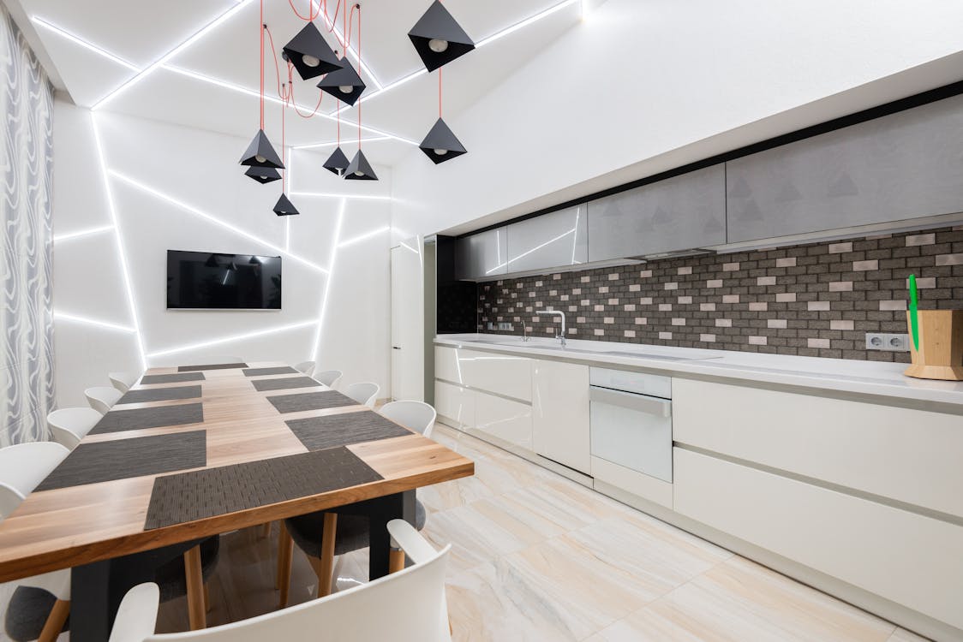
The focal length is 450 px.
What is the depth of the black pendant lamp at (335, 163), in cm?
288.1
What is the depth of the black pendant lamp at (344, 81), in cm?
209.2
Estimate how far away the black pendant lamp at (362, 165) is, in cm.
283.0
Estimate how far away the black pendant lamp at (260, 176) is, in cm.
295.9
